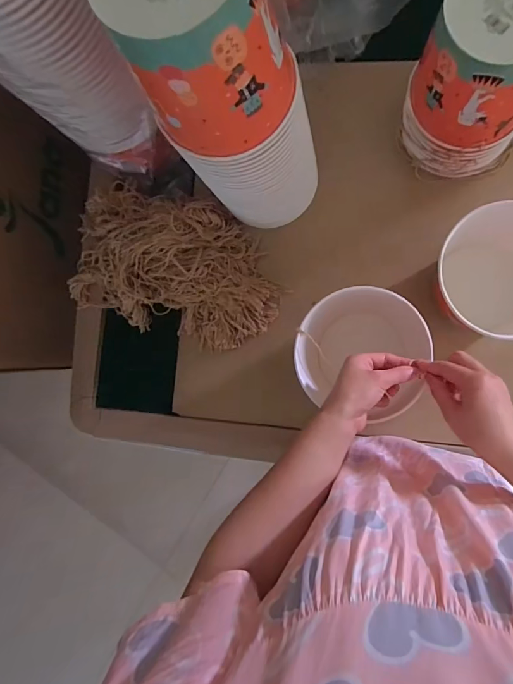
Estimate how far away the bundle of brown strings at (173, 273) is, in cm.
60.2
